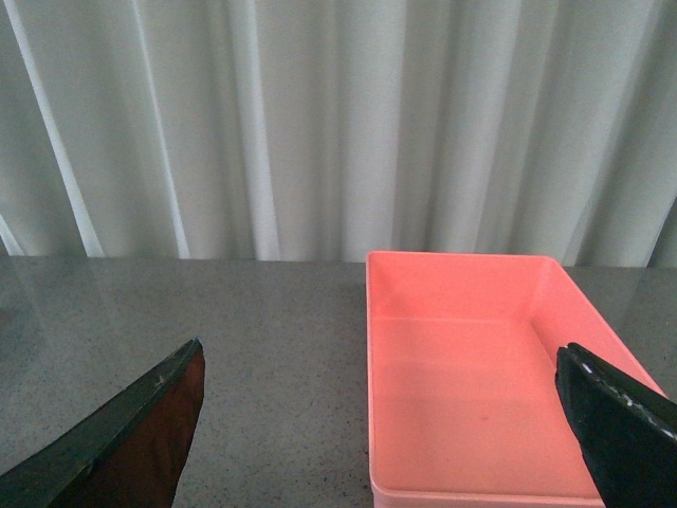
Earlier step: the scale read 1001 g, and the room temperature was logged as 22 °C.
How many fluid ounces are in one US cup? 8 fluid ounces
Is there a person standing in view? No, nobody is visible.
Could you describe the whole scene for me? An empty coral-pink plastic bin sits on the right side of a dark grey speckled surface, and the rest of the surface is bare. Pale grey curtains hang across the background. Two dark gripper fingers reach in from the lower left and lower right edges.
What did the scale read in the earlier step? The scale read 1001 g.
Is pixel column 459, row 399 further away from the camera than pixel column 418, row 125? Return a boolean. false
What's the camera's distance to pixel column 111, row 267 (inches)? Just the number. 27.7
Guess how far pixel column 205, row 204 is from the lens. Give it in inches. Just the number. 27.5
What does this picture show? It shows a gripper's view of an empty coral-pink bin on a grey speckled surface in front of pale curtains.
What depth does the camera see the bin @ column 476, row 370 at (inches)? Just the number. 19.4
